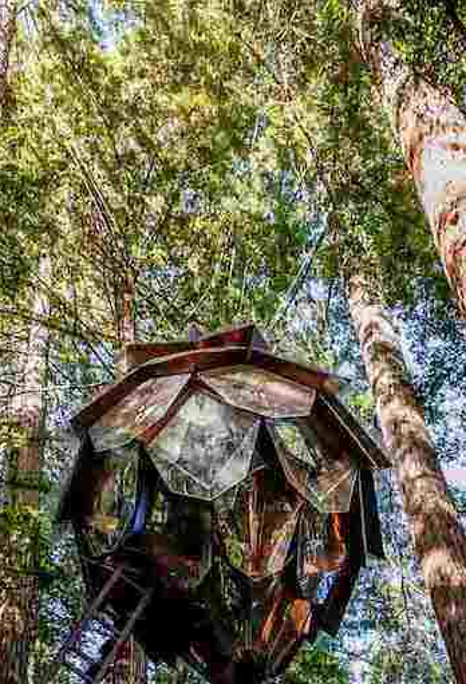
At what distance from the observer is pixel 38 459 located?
27.2ft

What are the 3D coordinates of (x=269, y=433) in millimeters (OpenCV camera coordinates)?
(180, 453, 3766)

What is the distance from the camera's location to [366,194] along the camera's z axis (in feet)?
29.5

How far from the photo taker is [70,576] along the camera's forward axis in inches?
272

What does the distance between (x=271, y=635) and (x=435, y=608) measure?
2075 millimetres

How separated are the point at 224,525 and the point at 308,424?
27.1 inches

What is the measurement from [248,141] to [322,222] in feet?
4.19

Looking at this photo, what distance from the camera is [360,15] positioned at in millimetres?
5826

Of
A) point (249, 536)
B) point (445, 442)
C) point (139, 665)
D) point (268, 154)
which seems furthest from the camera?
point (445, 442)

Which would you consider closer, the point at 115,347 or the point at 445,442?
the point at 115,347

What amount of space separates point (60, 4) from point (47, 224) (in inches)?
175

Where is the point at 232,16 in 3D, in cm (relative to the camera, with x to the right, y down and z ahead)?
(0, -387, 1046)

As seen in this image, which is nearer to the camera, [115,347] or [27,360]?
[115,347]

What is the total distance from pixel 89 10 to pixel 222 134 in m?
3.73

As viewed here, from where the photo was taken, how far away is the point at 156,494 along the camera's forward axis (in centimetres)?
387

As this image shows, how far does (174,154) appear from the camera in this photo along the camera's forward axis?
979cm

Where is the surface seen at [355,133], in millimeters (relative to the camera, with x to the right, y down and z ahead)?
(1278, -2098, 8621)

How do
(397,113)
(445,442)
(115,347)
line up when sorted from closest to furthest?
(397,113), (115,347), (445,442)

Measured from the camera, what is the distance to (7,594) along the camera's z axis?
6576mm

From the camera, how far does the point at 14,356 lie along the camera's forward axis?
10.6 metres

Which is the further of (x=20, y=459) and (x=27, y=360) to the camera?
(x=27, y=360)

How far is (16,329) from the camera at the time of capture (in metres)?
11.0

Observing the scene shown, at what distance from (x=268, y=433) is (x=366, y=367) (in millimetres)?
4490
